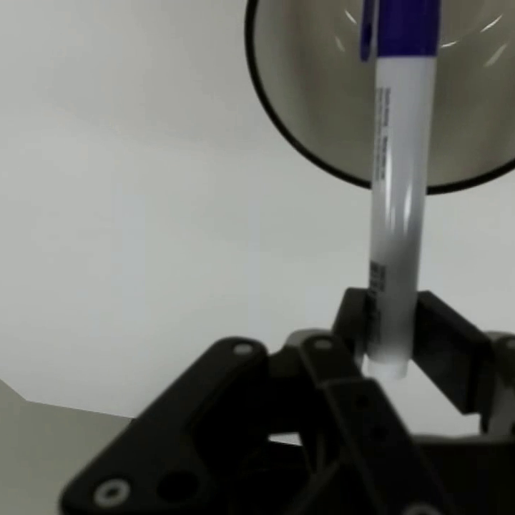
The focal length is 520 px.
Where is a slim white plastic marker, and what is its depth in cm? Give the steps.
Pixel: (410, 40)
Endpoints: (372, 187), (426, 190)
Span in pixels = √((426 − 372)² + (190 − 187)²) = 54 px
Actual span ≈ 1.5 cm
Distance from the camera = focal length × actual span ÷ span in pixels = 520 × 1.5 ÷ 54 = 14.4 cm
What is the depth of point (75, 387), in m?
0.657
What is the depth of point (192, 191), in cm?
33.6
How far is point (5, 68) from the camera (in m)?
0.290
